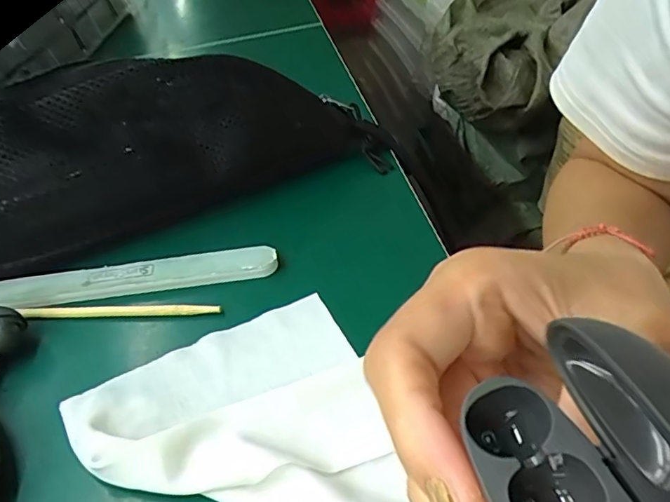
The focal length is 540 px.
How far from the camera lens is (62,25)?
1.836 ft

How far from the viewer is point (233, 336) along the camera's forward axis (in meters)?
0.266

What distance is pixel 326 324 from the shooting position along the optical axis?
0.266 metres

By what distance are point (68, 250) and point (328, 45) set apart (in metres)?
0.462

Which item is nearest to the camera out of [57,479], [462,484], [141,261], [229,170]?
[462,484]

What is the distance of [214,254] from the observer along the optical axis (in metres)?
0.305

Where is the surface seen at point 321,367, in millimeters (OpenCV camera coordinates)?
(-6, 53, 247)

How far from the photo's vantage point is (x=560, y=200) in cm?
33.8

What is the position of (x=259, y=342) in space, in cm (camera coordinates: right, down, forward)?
(-3.7, 4.4, 26.1)

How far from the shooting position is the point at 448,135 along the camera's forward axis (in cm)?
134.1

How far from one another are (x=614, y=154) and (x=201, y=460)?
0.273 meters

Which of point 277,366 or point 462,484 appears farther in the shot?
point 277,366

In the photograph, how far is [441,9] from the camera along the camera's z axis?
161.0cm

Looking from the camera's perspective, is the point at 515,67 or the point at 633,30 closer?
the point at 633,30

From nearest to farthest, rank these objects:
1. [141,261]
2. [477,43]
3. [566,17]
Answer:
[141,261] < [566,17] < [477,43]

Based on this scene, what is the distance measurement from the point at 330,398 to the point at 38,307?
17.5 cm

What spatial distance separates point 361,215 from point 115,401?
0.635ft

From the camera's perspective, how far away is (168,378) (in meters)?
0.250

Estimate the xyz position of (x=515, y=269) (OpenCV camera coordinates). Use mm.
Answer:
(51, 5, 155)

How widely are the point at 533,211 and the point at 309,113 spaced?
101.8 centimetres

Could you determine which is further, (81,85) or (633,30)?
(81,85)

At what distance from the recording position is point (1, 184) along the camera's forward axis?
0.949 ft

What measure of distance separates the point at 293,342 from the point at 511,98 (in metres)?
0.966
